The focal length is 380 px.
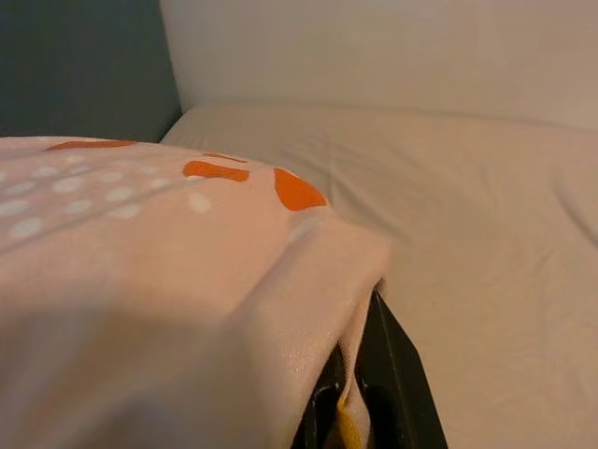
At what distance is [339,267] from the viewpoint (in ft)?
0.253

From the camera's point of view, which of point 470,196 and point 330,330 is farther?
point 470,196

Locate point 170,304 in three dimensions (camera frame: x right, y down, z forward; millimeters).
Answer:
(-27, 17, 76)

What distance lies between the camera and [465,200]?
63.9 cm

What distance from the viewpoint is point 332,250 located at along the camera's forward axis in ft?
0.267

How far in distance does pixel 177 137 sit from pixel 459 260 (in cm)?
59.6

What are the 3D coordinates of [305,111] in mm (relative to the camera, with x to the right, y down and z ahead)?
(10, -254, 885)

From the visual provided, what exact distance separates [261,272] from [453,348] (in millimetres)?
420

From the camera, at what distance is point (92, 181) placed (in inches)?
4.68

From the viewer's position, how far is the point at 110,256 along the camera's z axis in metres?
0.085

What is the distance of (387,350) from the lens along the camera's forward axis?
0.069m

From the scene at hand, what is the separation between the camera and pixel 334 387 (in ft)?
0.214

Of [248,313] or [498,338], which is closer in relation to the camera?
[248,313]

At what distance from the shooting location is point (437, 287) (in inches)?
19.74

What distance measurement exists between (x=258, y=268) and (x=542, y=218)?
2.196 ft

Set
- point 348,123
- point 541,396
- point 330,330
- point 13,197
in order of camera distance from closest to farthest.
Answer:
1. point 330,330
2. point 13,197
3. point 541,396
4. point 348,123

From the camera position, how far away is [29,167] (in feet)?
0.433

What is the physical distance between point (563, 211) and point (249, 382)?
0.730 meters

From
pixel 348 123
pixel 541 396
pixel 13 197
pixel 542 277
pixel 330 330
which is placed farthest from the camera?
pixel 348 123

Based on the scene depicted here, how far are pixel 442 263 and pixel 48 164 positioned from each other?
50.2 cm

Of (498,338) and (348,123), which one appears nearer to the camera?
(498,338)

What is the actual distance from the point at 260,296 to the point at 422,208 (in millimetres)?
586

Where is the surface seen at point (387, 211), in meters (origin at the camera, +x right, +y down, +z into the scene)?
(0.140, -0.013, 0.611)
